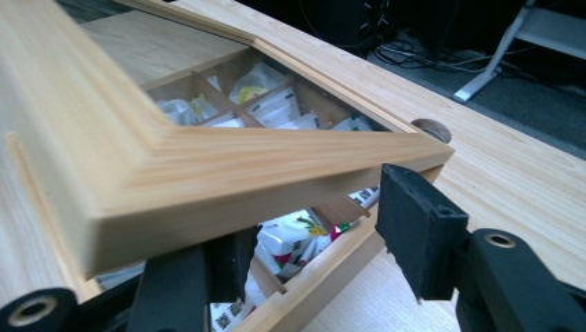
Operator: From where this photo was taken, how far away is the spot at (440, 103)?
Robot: Estimated at 40 cm.
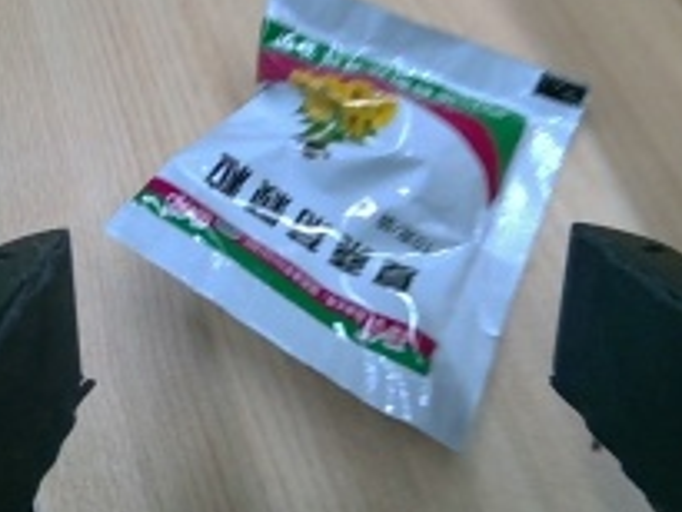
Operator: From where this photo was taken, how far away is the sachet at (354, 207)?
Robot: Estimated at 14 cm.
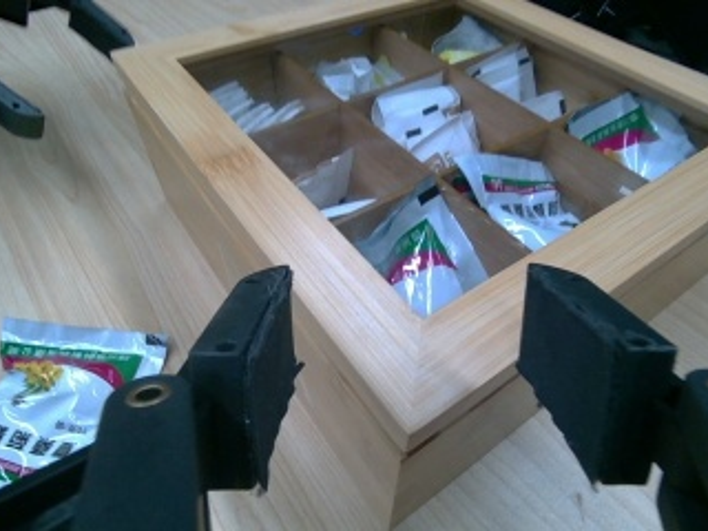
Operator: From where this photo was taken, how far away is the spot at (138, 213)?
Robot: Estimated at 29 cm.
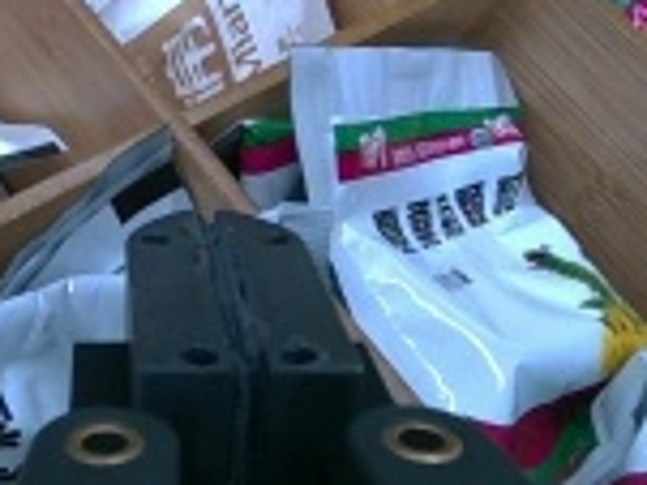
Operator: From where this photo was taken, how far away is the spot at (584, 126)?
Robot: Estimated at 16 cm.
